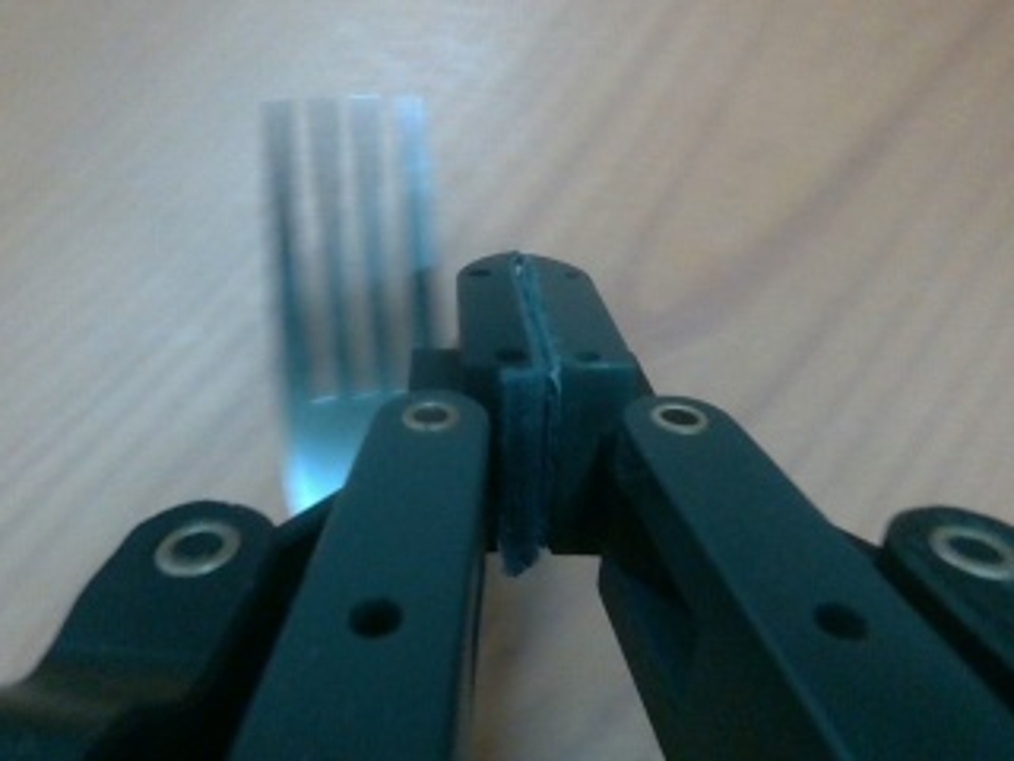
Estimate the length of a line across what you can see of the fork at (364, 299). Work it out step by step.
Physical size ≈ 2.4 cm
Edges: (276, 306), (434, 294)
Size in pixels = √((434 - 276)² + (306 - 294)²) = 158 px
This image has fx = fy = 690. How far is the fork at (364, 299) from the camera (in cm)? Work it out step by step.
Depth = focal length × physical size / size in pixels = 690 × 2.4 / 158 = 10.5 cm
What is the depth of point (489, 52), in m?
0.117
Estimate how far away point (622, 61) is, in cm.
12.2
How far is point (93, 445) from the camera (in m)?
0.096
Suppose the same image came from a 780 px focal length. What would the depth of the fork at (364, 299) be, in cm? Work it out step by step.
Depth = focal length × physical size / size in pixels = 780 × 2.4 / 158 = 11.8 cm
